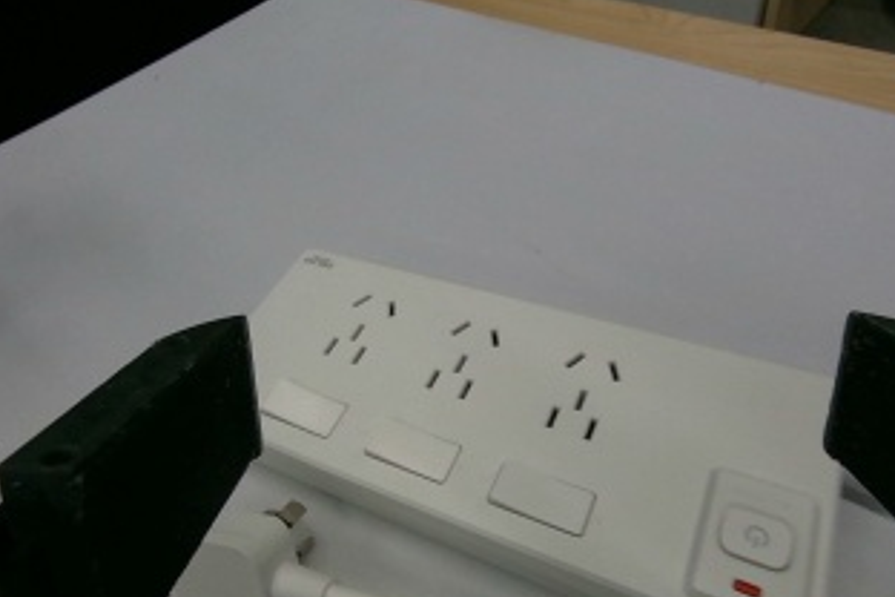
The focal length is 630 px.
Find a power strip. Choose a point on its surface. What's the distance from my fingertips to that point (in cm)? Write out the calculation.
Where the fingertips would meet: at (536, 331), depth ≈ 11.2 cm
Power strip: at (595, 449), depth ≈ 19.0 cm
Ahead = object depth − fingertip depth = 19.0 − 11.2 = 7.8 cm
Right of the fingertips ≈ 2.4 cm
Down from the fingertips ≈ 4.0 cm
Straight-line distance = √(ahead² + right² + down²) = √(7.8² + 2.4² + 4.0²) = 9.1 cm
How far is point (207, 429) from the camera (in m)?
0.08
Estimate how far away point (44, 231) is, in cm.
35.2
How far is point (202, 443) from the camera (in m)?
0.08
